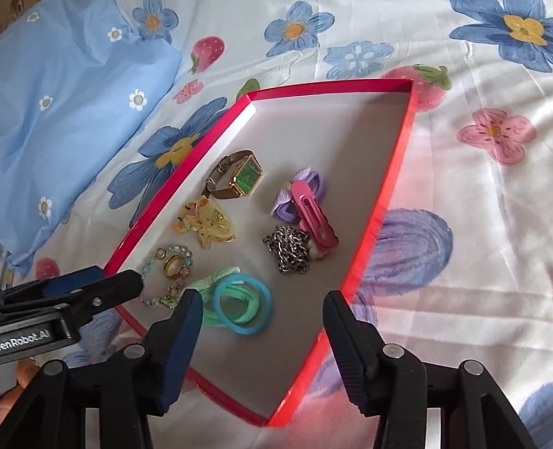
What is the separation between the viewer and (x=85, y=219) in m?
0.41

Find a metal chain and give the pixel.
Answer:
(289, 254)

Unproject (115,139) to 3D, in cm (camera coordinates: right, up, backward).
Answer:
(-35.0, 18.7, -54.4)

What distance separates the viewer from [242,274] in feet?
0.61

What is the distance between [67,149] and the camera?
0.48 m

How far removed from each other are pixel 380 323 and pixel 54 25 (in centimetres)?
102.1

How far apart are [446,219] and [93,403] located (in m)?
0.20

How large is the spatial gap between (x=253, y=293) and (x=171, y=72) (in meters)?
0.66

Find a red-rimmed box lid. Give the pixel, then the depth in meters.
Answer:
(390, 181), 0.177 meters

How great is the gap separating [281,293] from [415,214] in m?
0.10

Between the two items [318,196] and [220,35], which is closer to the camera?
[318,196]

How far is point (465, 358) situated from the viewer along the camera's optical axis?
111mm

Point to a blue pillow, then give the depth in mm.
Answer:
(52,115), 525 mm

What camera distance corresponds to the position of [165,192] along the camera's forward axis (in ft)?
0.93

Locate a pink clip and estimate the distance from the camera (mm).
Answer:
[313, 214], 197 mm

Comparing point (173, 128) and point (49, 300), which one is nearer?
point (49, 300)

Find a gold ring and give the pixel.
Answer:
[174, 266]

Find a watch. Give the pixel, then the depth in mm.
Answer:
(238,181), 250 mm

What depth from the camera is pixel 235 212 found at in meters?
0.25

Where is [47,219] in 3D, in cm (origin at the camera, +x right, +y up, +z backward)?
(-45.6, 0.9, -44.5)

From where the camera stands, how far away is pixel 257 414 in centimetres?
11.8

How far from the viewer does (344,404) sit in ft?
0.41

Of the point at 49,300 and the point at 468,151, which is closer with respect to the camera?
the point at 49,300
